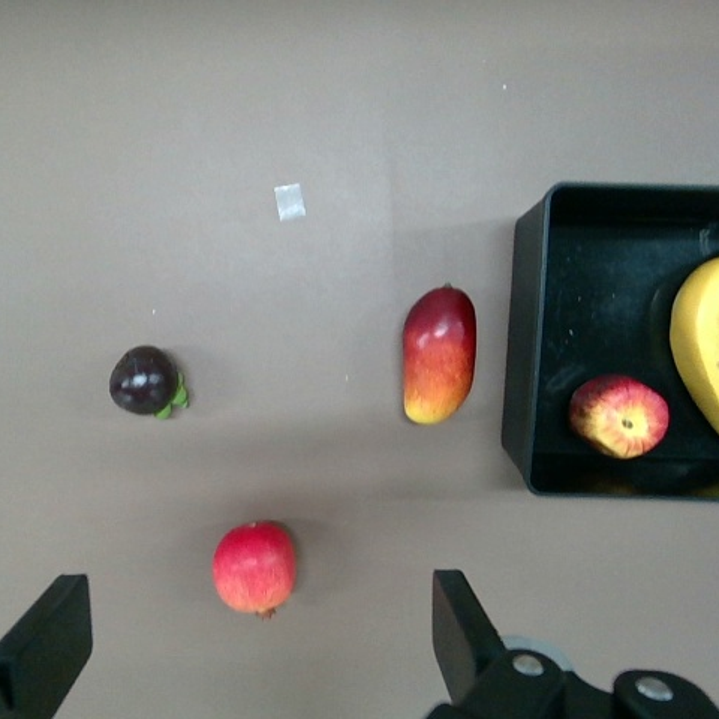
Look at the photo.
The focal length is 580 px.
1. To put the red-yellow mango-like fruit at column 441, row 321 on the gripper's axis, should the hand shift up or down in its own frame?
Up
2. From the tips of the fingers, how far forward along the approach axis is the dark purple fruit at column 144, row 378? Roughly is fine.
34 cm
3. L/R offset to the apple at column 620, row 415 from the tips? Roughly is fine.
27 cm right
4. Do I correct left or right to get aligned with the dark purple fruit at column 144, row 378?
Left
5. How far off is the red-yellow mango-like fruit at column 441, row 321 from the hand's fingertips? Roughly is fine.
36 cm
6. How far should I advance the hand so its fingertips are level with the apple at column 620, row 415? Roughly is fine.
31 cm
